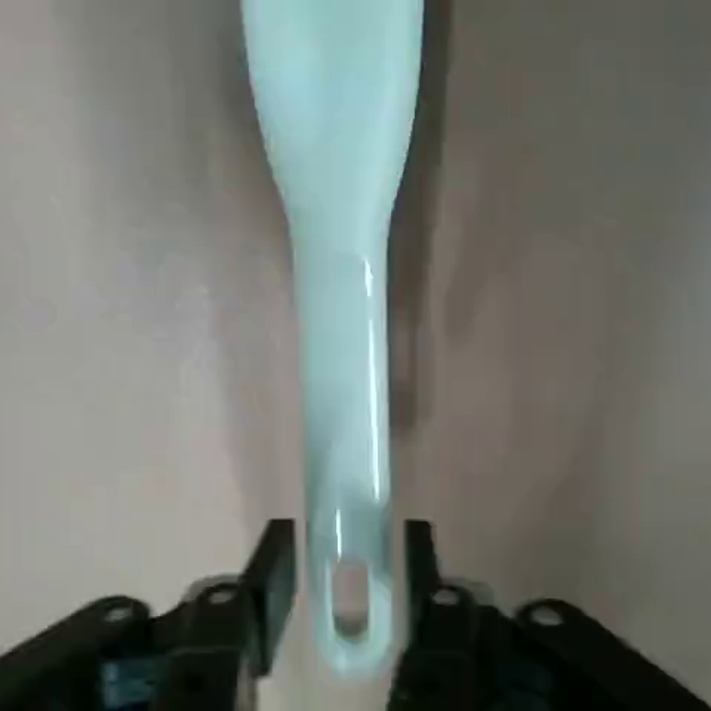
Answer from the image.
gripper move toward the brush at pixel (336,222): 0.2 centimeters left, 8.6 centimeters up, 0.7 centimeters back.
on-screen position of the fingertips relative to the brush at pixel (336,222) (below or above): Below.
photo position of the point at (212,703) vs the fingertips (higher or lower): Lower.
